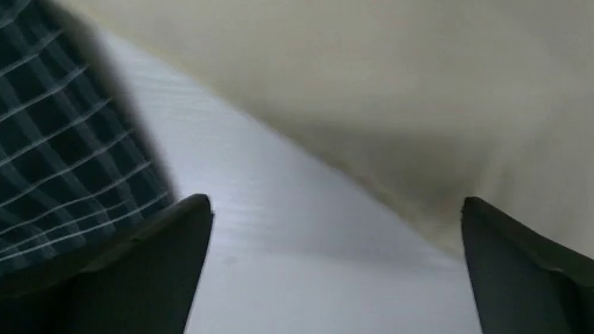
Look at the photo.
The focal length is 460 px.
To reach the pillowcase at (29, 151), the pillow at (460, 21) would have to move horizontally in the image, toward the left.
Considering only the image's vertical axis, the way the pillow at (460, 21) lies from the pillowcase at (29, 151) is up.
